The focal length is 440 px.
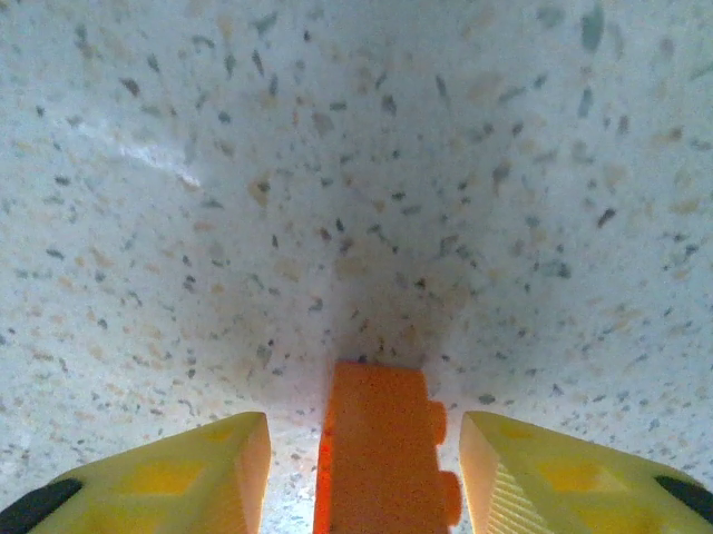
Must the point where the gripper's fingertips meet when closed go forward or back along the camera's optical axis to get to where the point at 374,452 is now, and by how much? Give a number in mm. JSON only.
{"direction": "back", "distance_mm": 19}

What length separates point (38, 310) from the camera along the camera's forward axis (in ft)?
0.284

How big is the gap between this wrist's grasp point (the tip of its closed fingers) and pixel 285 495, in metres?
0.050

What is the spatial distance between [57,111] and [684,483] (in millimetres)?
105

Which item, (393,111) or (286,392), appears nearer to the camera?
(393,111)

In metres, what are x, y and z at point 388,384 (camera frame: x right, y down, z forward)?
(0.006, 0.023, 0.089)

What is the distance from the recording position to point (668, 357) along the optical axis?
0.090 meters

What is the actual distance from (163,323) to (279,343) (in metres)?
0.024

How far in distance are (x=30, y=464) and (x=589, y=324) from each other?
14.7 cm

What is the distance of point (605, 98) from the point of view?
61mm

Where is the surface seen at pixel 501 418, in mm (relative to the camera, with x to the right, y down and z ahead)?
(28, 28, 84)

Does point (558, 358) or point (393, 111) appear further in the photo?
point (558, 358)

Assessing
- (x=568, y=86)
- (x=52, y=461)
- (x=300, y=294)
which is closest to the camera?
(x=568, y=86)

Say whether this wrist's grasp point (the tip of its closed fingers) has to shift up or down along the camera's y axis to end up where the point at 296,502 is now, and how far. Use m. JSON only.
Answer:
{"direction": "down", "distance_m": 0.034}

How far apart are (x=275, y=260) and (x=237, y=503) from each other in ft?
0.137

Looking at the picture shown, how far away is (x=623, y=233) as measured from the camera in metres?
0.073

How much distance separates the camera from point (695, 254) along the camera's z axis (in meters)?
0.075

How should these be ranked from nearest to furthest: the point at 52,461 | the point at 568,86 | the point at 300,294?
the point at 568,86 < the point at 300,294 < the point at 52,461

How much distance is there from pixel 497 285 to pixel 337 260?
1.18 inches

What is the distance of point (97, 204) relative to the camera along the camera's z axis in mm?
73

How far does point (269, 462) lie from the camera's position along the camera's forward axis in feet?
0.307

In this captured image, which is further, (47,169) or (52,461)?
(52,461)

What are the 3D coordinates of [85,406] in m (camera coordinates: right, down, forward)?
(-0.066, 0.033, 0.104)

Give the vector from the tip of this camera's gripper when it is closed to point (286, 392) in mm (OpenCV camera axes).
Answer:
(-18, -7, 6)

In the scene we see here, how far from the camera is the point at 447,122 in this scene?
0.209 ft

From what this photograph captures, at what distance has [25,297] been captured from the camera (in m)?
0.085

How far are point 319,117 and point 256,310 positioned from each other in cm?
4.0
